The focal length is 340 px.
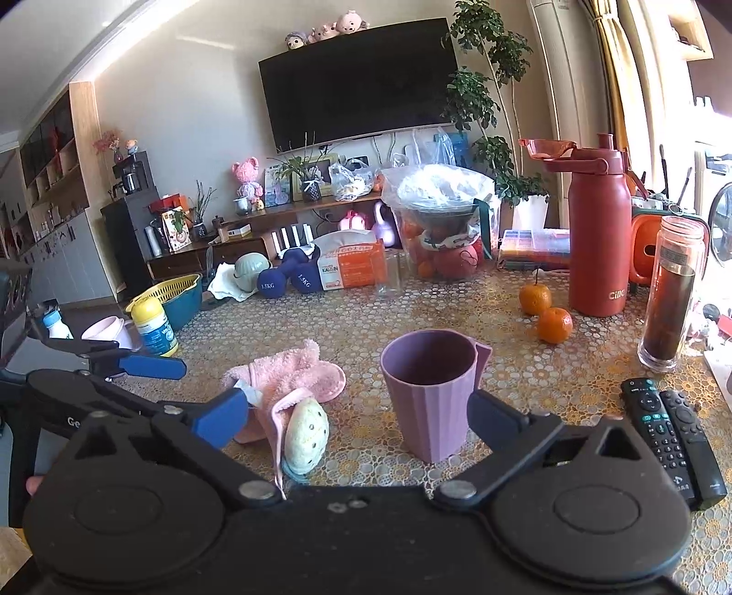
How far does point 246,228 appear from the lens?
2.172 meters

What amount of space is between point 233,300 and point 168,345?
0.759 ft

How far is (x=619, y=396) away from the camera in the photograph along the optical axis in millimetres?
293

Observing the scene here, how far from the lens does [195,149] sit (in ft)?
7.319

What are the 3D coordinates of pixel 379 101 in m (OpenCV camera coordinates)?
(0.113, -1.238, 1.722)

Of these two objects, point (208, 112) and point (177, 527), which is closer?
point (177, 527)

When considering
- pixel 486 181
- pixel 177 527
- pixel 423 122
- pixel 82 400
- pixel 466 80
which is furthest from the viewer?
pixel 423 122

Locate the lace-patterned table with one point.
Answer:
(457,310)

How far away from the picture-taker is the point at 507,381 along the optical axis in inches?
14.55

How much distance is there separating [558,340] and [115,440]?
46.4 centimetres

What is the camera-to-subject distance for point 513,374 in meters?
0.377

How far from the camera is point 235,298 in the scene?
77.3 centimetres

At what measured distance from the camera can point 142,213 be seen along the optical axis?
2376mm

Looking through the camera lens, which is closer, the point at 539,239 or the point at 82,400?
the point at 82,400

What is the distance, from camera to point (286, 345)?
0.539 metres

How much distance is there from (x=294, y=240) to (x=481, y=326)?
6.182 feet

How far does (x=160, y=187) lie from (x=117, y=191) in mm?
517

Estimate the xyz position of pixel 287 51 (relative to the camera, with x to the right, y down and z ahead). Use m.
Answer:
(-0.465, -1.671, 1.674)

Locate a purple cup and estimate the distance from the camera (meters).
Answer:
(429,394), 0.234 meters
